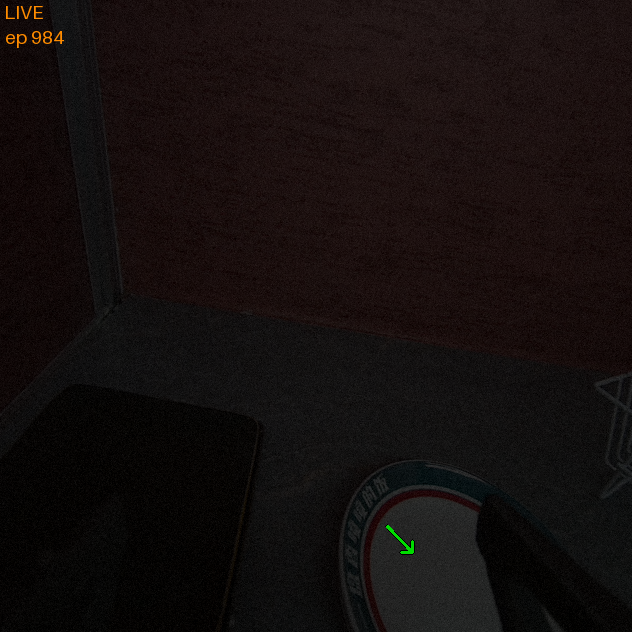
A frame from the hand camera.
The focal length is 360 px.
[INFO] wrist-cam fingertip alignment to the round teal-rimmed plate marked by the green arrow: Right 98 millimeters and down 220 millimeters
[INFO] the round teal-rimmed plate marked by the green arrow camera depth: 306 millimeters
